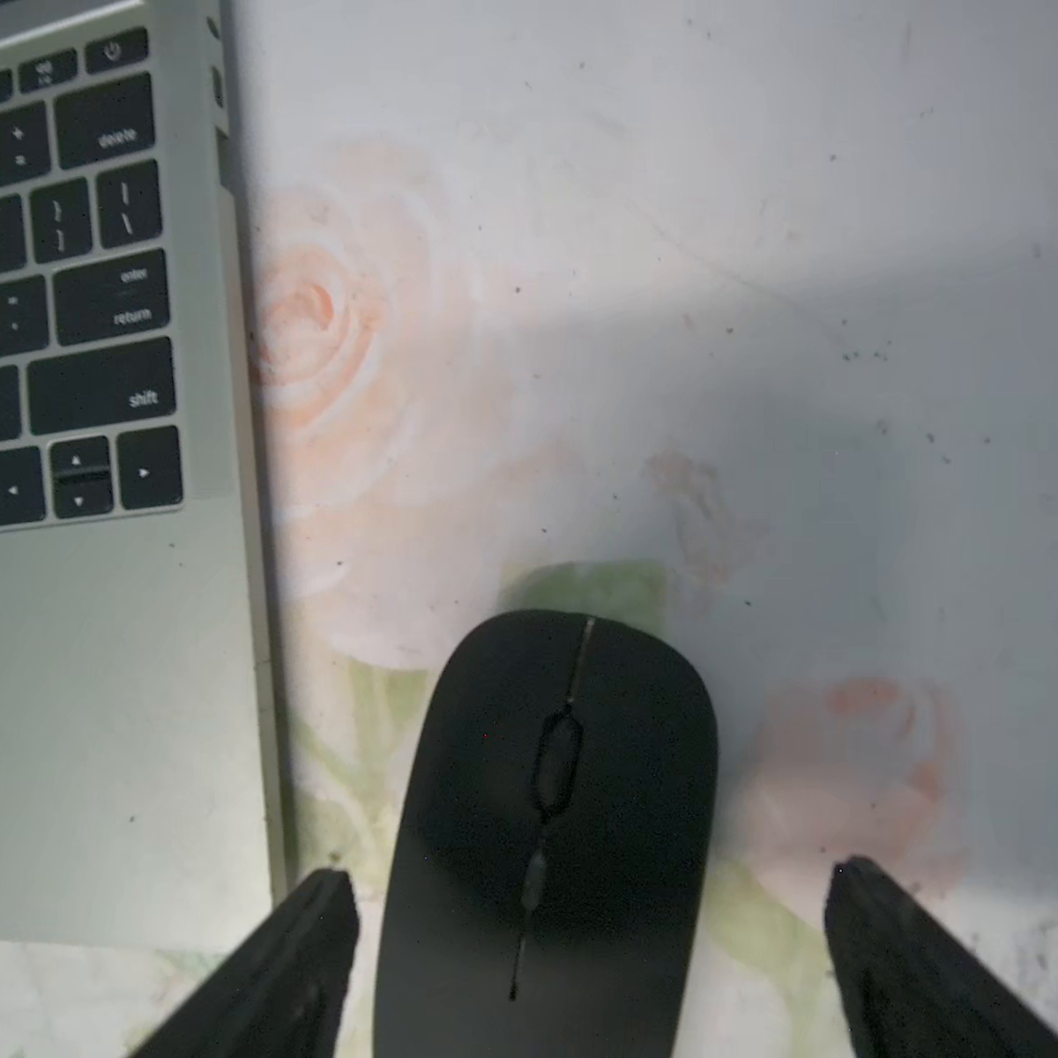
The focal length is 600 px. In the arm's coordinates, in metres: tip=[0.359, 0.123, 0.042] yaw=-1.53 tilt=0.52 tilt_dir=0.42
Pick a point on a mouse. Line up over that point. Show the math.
Mouse: pixel (551, 780)
Going straight down, the gripper lands at: (588, 855)
Error right in the image ≈ -0.007 m
Error up in the image ≈ 0.011 m
Image right, in the arm's axes = (cos(yaw), sin(yaw)) = (cos(-1.53), sin(-1.53)) = (0.041, -0.999)
Image up, in the arm's axes = (-sin(yaw), cos(yaw)) = (0.999, 0.041)
Move = error right * image right + error up * image up = -0.007 * (0.041, -0.999) + 0.011 * (0.999, 0.041) = (0.011, 0.007) m
Target = tip + move = (0.359, 0.123) + (0.011, 0.007) = (0.370, 0.130) m
Distance to move = sqrt(0.011^2 + 0.007^2) = 0.013 m
Lined up before the move (within 0.02 m)? 0.013 < 0.02, so yes
